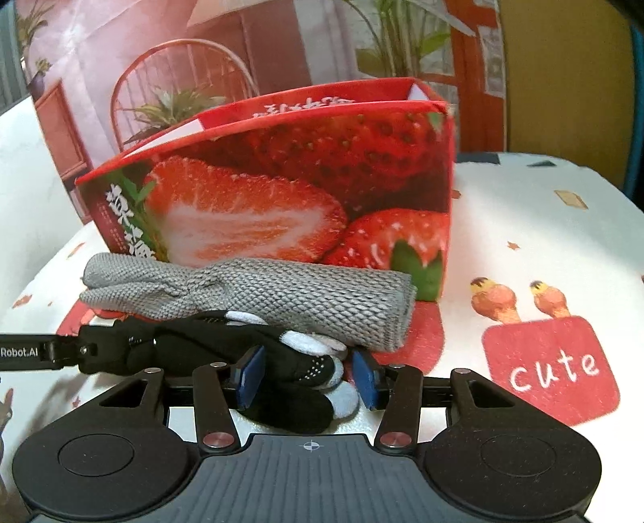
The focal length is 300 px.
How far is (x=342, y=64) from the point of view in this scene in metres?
0.460

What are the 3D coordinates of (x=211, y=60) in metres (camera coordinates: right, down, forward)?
(-0.199, -0.456, 0.475)

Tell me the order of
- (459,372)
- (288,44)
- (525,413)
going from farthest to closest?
1. (288,44)
2. (459,372)
3. (525,413)

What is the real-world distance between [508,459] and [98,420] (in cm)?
9.2

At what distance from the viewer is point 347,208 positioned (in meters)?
0.163

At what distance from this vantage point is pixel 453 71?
41.8 centimetres

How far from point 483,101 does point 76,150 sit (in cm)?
105.0

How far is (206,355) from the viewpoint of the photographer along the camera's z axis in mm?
150

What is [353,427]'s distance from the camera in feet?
0.439

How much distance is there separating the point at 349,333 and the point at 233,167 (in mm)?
115

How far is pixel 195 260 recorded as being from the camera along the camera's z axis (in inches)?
9.05

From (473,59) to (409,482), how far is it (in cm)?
64.6

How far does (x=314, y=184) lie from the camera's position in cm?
15.8

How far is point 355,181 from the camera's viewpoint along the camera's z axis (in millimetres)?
151

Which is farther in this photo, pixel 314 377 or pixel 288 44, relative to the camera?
pixel 288 44

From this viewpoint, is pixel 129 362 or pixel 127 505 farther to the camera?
pixel 129 362

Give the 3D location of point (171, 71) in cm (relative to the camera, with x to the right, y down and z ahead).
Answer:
(-30.0, -46.0, 49.1)

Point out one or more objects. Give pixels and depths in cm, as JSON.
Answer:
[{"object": "tablecloth", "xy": [523, 241], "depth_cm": 22.0}, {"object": "open red strawberry box", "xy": [282, 181], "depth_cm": 16.2}, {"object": "grey gloves", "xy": [282, 298], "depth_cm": 16.8}]
